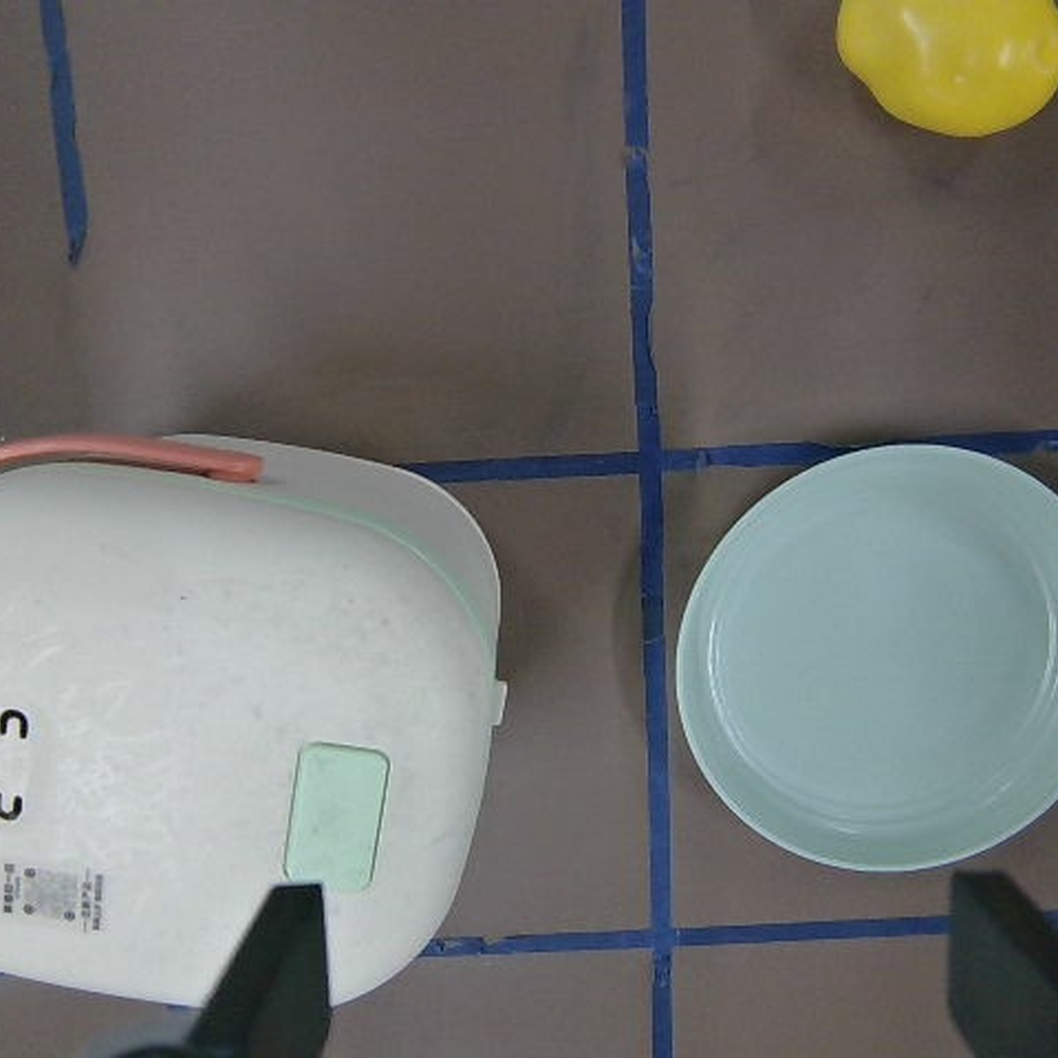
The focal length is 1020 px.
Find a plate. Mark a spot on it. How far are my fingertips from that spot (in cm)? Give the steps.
Where the fingertips would meet: at (633, 905), depth ≈ 16.0 cm
Plate: at (900, 644), depth ≈ 47.0 cm
Forward = object depth - fingertip depth = 47.0 - 16.0 = 31.0 cm
Right of the fingertips ≈ 14.4 cm
Down from the fingertips ≈ -0.4 cm
Total distance = √(forward² + right² + down²) = √(31.0² + 14.4² + (-0.4)²) = 34.2 cm
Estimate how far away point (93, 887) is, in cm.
29.7
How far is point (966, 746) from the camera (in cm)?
47.8
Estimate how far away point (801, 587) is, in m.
0.463
